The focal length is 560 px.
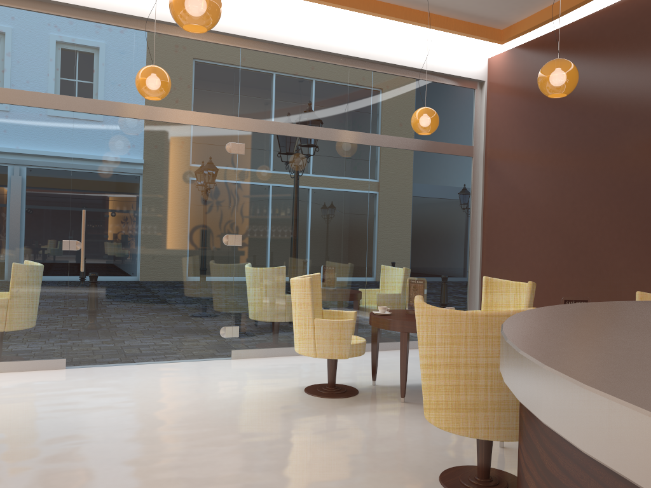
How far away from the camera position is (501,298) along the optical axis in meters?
5.56

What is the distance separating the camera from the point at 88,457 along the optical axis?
10.8 feet

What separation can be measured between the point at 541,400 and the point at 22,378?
5.21m

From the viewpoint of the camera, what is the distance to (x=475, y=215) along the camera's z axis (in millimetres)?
7473

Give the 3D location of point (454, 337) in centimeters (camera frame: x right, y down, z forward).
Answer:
(65, 47, 282)

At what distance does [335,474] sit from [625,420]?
8.79 ft

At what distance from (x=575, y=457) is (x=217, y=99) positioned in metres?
5.66

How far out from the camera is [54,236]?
541cm

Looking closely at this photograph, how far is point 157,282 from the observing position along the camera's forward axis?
19.1ft

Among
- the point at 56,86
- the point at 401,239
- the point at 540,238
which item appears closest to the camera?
the point at 56,86

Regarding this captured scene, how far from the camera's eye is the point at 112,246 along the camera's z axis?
563cm

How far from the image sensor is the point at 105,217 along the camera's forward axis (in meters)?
5.59

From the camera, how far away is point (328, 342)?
4.61 metres

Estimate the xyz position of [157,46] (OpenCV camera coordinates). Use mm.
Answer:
(-1723, -2023, 5777)

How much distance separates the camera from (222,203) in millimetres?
6079

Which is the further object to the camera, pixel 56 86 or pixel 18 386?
pixel 56 86

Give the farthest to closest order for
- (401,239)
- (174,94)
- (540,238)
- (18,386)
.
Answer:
(401,239) → (540,238) → (174,94) → (18,386)

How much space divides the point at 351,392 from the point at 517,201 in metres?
3.40

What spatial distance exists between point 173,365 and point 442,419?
3.58 meters

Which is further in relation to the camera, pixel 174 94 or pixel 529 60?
pixel 529 60

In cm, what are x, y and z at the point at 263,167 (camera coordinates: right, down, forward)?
(-69, -85, 626)

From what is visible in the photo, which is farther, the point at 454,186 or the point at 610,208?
the point at 454,186

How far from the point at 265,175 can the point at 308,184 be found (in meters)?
0.53
